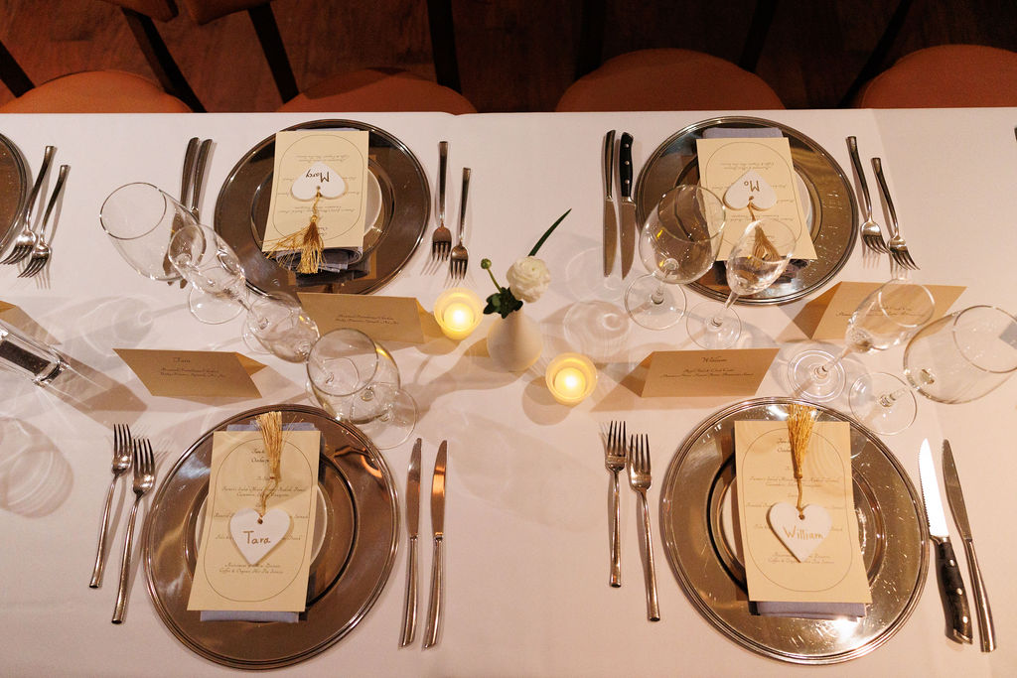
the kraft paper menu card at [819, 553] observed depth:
81.2 centimeters
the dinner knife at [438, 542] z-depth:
83.6 centimeters
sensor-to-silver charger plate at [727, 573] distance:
82.2 centimeters
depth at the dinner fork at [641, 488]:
85.5 centimeters
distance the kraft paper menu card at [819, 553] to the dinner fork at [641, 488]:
20.4 centimeters
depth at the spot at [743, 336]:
94.2 centimeters
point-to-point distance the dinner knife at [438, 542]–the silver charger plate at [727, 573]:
32.5 centimeters
